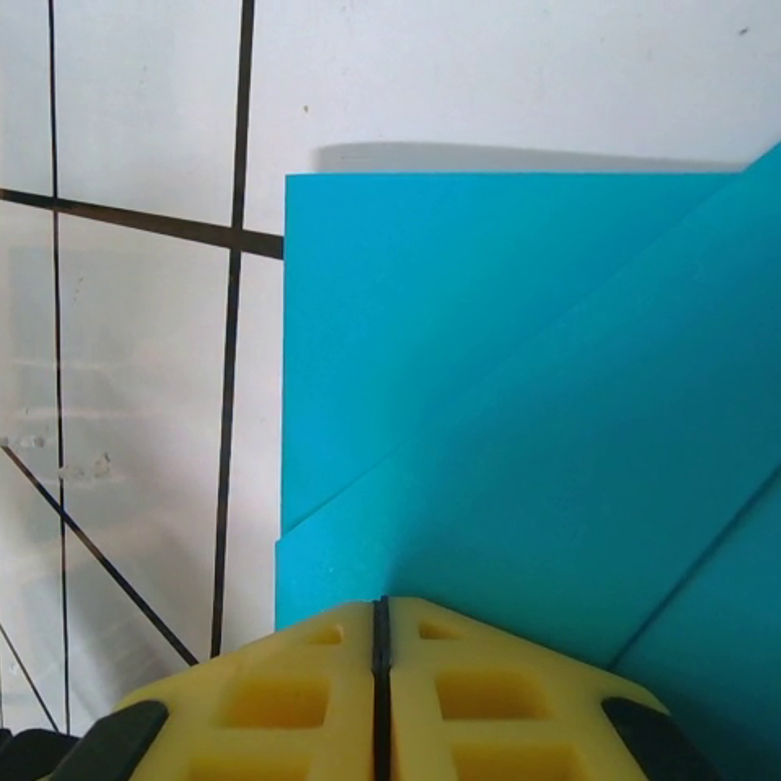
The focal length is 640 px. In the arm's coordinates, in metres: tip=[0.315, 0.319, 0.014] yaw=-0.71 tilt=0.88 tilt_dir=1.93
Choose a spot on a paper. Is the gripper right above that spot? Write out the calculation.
Paper: pixel (583, 407)
Where the gripper would land: (409, 623)
Error right in the image ≈ 0.030 m
Error up in the image ≈ 0.035 m
Image right, in the arm's axes = (cos(yaw), sin(yaw)) = (cos(-0.71), sin(-0.71)) = (0.758, -0.652)
Image up, in the arm's axes = (-sin(yaw), cos(yaw)) = (0.652, 0.758)
Move = error right × image right + error up × image up = 0.030 × (0.758, -0.652) + 0.035 × (0.652, 0.758) = (0.046, 0.007) m
Goal = tip + move = (0.315, 0.319) + (0.046, 0.007) = (0.361, 0.326) m
Distance to move = √(0.046² + 0.007²) = 0.047 m
Lined up (within 0.02 m)? 0.047 ≥ 0.02, so no
